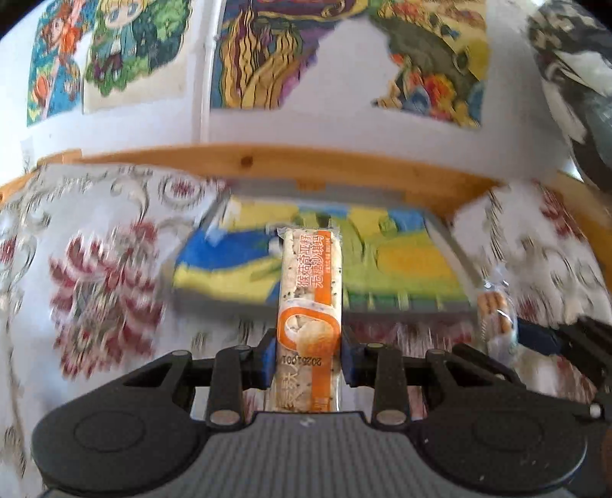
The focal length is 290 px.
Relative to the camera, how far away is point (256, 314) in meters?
0.269

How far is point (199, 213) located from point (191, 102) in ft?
0.832

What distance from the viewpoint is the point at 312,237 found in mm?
171

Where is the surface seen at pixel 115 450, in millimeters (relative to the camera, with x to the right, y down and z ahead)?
(-41, 39, 40)

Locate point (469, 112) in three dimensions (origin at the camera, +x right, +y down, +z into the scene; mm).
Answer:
(330, -315, 450)

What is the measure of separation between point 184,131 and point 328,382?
20.35 inches

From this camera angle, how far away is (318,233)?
6.82 inches

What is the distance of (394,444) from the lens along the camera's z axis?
5.0 centimetres

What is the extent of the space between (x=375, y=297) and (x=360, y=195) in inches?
9.25

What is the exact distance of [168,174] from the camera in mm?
361

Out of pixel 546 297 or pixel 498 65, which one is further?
pixel 498 65

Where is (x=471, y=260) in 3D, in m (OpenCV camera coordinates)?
(0.227, -0.008, 0.350)

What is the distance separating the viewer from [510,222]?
0.351 m

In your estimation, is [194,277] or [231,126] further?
[231,126]

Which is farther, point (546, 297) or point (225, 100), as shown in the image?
point (225, 100)

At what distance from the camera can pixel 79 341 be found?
21.0 centimetres

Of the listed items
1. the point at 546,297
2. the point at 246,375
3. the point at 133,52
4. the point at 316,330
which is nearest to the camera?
the point at 246,375

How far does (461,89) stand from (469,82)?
0.028 metres

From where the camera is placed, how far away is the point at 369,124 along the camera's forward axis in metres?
0.472

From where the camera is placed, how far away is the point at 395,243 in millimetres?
427

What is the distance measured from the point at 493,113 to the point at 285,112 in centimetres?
43.9

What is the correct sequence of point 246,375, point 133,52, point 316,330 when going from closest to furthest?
point 246,375 < point 316,330 < point 133,52

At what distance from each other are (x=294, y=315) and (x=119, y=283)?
231 millimetres
